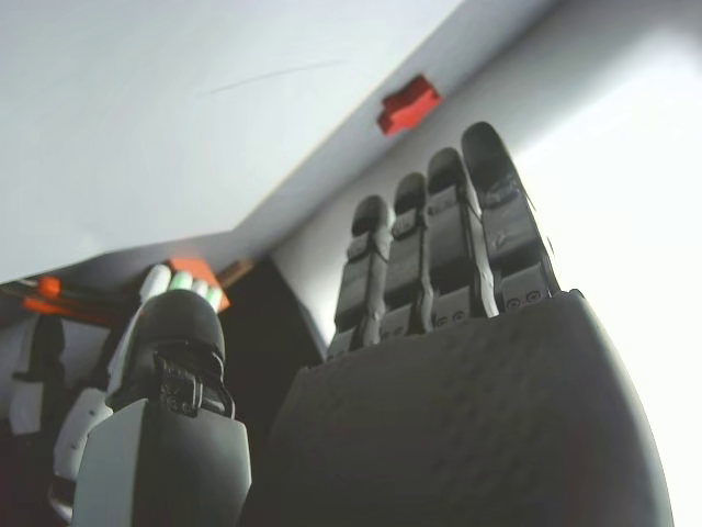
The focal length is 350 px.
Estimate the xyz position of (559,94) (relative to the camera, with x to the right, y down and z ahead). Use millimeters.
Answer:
(182, -172, 342)

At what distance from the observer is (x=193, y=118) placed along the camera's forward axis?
177 mm

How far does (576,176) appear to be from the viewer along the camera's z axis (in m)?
0.360

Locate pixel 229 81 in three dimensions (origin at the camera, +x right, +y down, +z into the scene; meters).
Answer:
(-0.067, -0.091, 0.169)

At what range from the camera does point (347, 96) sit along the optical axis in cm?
24.6

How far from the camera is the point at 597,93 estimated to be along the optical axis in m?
0.331

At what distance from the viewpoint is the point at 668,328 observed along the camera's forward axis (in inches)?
14.69

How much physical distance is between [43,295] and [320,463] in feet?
0.919

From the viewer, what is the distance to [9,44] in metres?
0.101

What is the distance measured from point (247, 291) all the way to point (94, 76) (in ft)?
1.532

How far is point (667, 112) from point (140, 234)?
456mm

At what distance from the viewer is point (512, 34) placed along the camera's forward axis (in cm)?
32.3

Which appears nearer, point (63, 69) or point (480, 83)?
point (63, 69)

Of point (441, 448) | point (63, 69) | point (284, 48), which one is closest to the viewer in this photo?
point (441, 448)

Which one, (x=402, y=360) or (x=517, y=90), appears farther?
(x=517, y=90)

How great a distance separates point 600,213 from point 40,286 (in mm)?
483

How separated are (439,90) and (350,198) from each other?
0.170 m

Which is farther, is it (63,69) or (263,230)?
(263,230)

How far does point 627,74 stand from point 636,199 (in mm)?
116

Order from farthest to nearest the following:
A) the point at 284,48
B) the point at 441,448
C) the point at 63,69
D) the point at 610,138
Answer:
1. the point at 610,138
2. the point at 284,48
3. the point at 63,69
4. the point at 441,448

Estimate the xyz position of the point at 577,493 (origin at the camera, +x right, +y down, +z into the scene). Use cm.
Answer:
(3.0, 3.2, 5.0)

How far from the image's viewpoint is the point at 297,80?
19.7 cm

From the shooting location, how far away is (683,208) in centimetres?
33.7
